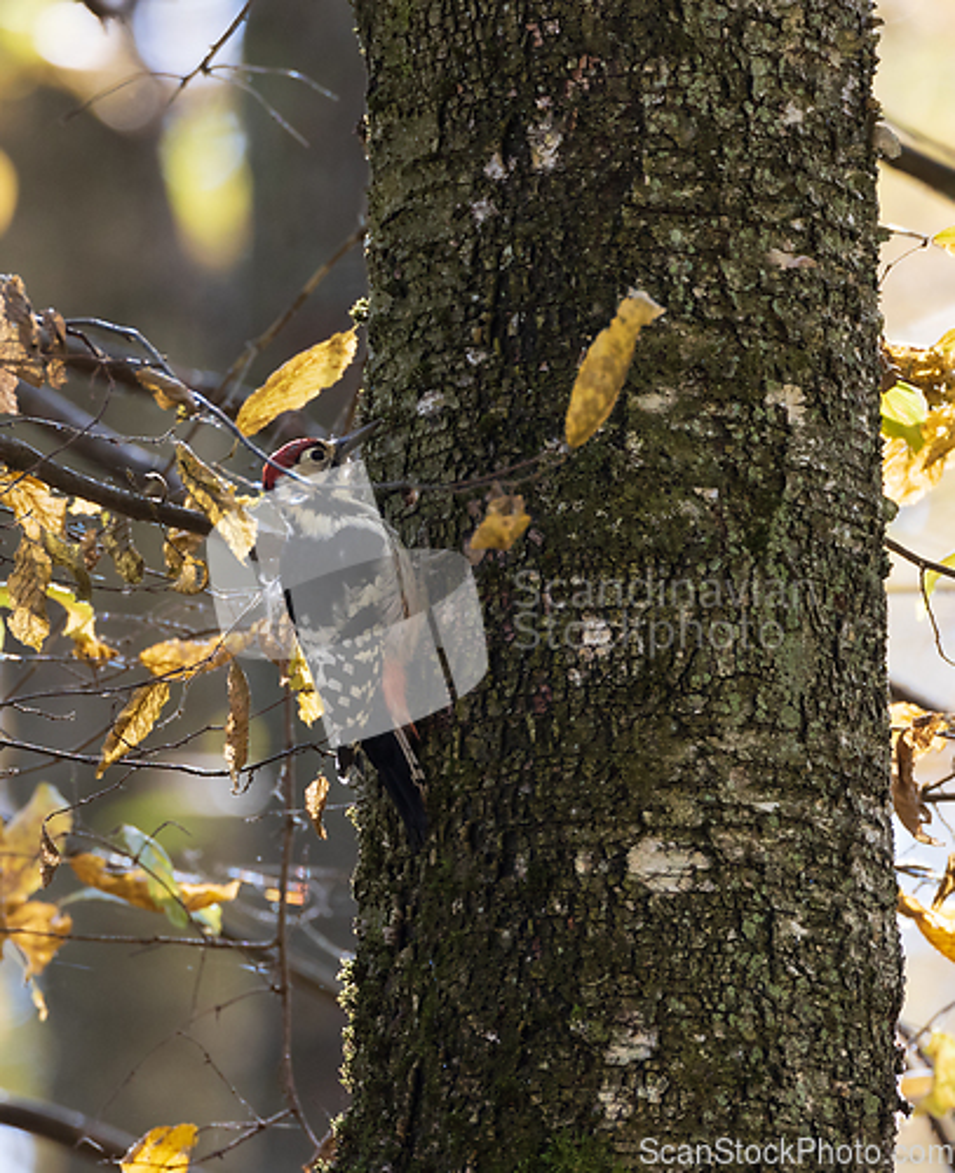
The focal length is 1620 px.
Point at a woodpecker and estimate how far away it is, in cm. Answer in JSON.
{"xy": [353, 611], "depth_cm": 82.2}
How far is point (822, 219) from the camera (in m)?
0.717
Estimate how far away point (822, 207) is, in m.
0.718
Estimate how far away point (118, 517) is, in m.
0.811
